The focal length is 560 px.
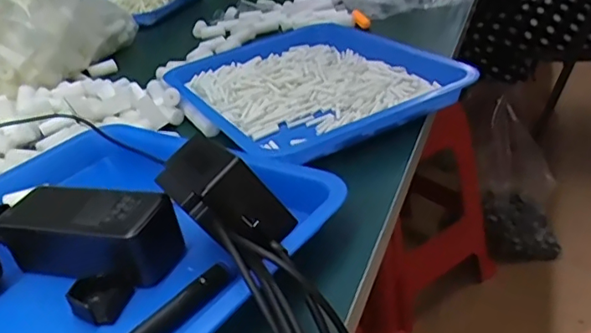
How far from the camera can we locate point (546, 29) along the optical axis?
4.821ft

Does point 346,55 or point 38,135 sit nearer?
point 38,135

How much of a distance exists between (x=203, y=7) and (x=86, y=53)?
386 millimetres

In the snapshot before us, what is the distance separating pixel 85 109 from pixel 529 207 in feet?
3.972

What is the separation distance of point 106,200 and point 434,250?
106.5 cm

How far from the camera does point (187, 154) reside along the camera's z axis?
390 mm

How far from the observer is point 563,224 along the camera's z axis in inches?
58.76

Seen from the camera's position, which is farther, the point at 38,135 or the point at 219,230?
the point at 38,135

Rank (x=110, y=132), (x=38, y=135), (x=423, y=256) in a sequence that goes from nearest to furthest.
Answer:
1. (x=110, y=132)
2. (x=38, y=135)
3. (x=423, y=256)

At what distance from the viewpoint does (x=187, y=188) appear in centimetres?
36.1

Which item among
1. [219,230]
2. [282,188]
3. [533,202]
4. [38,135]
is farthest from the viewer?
[533,202]

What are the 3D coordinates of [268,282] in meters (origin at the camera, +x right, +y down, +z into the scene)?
(-0.016, 0.067, 0.321)

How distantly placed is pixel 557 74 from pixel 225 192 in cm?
177.4

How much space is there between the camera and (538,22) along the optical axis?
1449mm

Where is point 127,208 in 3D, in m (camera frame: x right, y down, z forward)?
(-0.120, 0.030, 0.400)

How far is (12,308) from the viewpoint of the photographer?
407 mm

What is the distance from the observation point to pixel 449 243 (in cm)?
137.3

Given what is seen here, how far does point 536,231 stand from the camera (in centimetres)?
147.4

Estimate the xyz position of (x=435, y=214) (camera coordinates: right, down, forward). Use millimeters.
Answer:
(387, 133, 1545)

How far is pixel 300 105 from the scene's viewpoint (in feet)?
1.989

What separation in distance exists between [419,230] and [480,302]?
0.285 meters

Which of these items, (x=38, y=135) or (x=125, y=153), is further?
(x=38, y=135)

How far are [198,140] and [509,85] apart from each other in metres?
1.521
